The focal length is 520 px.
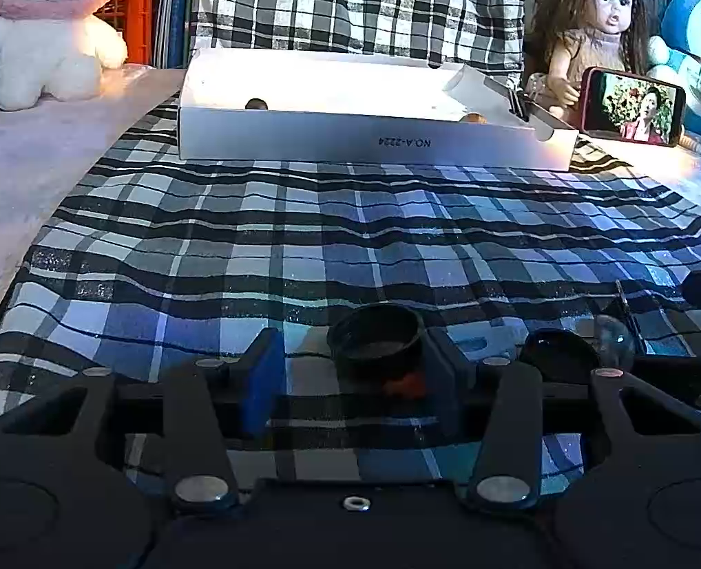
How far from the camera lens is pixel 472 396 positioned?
0.10 metres

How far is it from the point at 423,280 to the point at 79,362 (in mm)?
148

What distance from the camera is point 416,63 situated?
53.6 centimetres

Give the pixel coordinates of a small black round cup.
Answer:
(375, 340)

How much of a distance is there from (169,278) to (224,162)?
13.1 centimetres

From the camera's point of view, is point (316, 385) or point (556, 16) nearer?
point (316, 385)

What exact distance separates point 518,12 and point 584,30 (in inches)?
3.58

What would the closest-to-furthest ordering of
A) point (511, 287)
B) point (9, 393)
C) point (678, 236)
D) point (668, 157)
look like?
point (9, 393), point (511, 287), point (678, 236), point (668, 157)

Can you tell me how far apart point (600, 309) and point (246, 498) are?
20.2 centimetres

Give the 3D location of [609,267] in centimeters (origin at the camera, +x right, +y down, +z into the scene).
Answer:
(14.2, -0.6, 25.7)

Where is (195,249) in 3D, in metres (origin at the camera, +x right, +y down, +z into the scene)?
(-0.072, -0.015, 0.232)

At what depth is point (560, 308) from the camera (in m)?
0.22

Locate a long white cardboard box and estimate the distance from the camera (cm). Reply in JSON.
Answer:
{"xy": [372, 141], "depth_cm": 33.5}

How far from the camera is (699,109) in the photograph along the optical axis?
0.56m

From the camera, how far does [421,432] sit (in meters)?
0.16

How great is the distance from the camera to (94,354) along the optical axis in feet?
0.55

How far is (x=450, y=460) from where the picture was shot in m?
0.15

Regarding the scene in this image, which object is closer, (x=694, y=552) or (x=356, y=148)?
(x=694, y=552)

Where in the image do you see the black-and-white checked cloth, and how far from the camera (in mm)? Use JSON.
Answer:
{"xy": [359, 251], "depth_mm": 248}

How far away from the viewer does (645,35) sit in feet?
1.73
